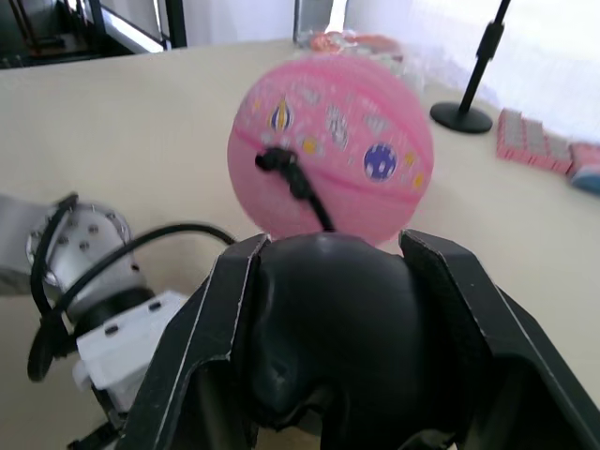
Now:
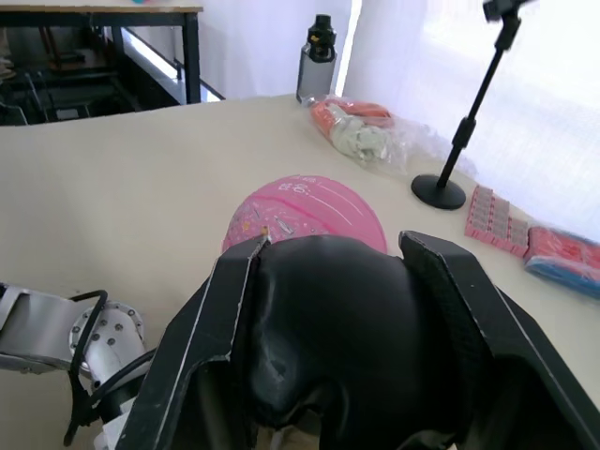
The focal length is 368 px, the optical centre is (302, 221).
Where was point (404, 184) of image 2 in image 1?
[422, 112]
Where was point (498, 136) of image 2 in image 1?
[521, 56]
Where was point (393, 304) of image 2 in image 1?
on the gripper
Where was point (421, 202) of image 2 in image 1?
[443, 127]
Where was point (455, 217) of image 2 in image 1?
[483, 140]
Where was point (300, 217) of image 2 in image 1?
[322, 91]
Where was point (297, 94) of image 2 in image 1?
[294, 35]
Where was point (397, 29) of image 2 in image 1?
out of view
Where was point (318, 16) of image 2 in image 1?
out of view
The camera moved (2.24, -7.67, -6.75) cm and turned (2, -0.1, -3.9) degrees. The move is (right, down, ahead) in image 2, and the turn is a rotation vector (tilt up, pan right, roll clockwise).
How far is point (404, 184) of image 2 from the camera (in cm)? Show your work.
In image 1: (422, 112)
Lens distortion: small
With the camera's turn undone = (422, 112) rotated by (-2, 0.1, 3.9) degrees = (428, 134)
Disparity in y = 134 − 184 = -50 px
Pixels from centre = 134 − 221 = -87 px
Depth = (focal length × move down − pixels from centre × move ahead) ÷ disparity = (368 × (-7.67) − (-87) × (-6.75)) ÷ (-50) = (-2822.56 − 587.25) ÷ (-50) = -3409.81 ÷ (-50) = 68.2 cm
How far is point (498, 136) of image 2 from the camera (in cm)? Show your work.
In image 1: (521, 56)
Lens distortion: small
With the camera's turn undone = (521, 56) rotated by (-2, 0.1, 3.9) degrees = (529, 86)
Disparity in y = 86 − 136 = -50 px
Pixels from centre = 86 − 221 = -135 px
Depth = (focal length × move down − pixels from centre × move ahead) ÷ disparity = (368 × (-7.67) − (-135) × (-6.75)) ÷ (-50) = (-2822.56 − 911.25) ÷ (-50) = -3733.81 ÷ (-50) = 74.7 cm
